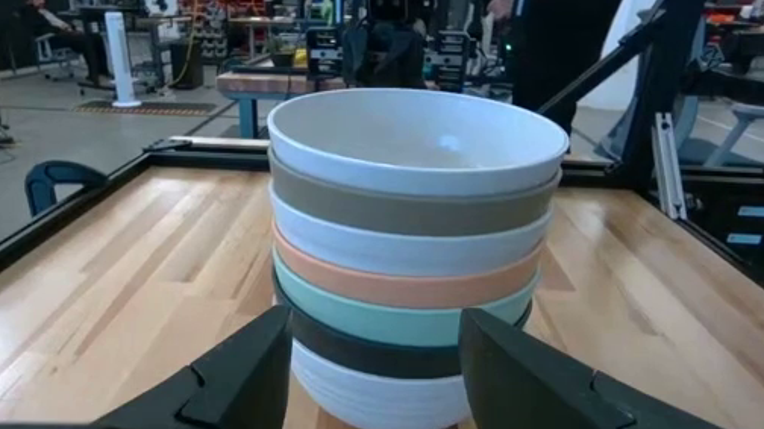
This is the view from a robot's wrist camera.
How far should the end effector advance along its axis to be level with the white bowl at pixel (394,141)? 9.0 in from the fingertips.
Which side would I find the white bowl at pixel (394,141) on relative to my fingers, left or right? My answer: right.
